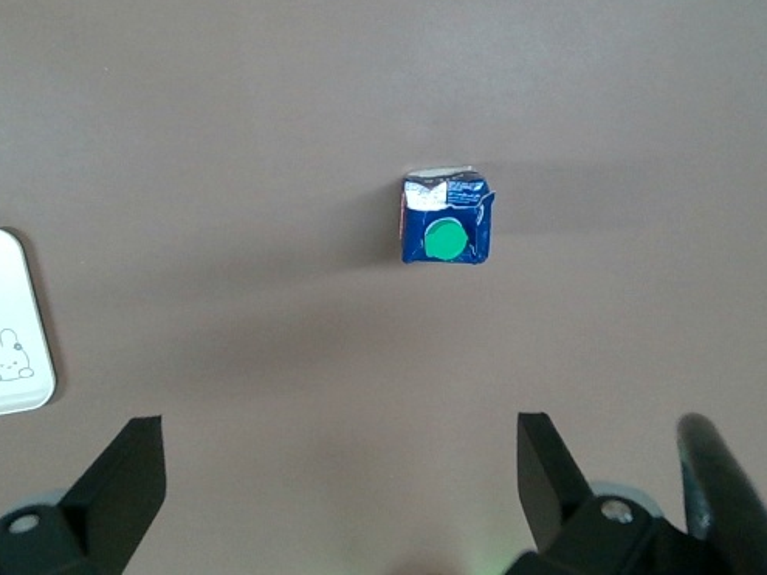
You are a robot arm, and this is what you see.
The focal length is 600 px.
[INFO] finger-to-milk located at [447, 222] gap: 311 millimeters
